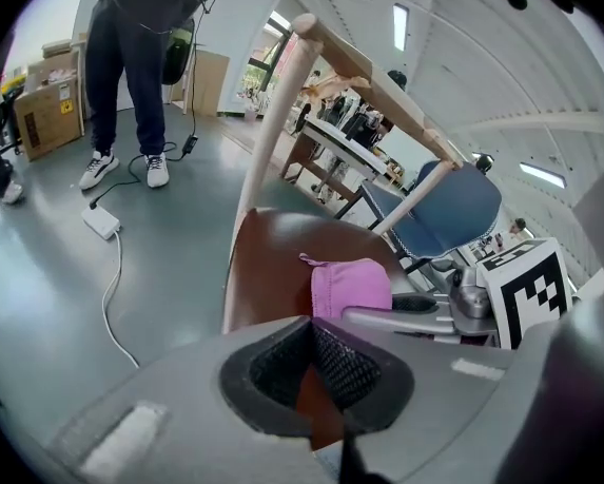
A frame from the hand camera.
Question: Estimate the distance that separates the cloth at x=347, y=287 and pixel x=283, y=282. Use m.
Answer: about 0.082 metres

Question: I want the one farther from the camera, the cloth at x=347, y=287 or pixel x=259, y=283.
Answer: pixel x=259, y=283

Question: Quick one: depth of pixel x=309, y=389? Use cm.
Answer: about 12.5 centimetres

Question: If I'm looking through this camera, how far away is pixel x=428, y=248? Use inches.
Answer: about 20.0 inches

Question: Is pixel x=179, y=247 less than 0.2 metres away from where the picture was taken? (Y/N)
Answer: N

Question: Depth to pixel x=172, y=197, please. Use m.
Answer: about 0.641 metres

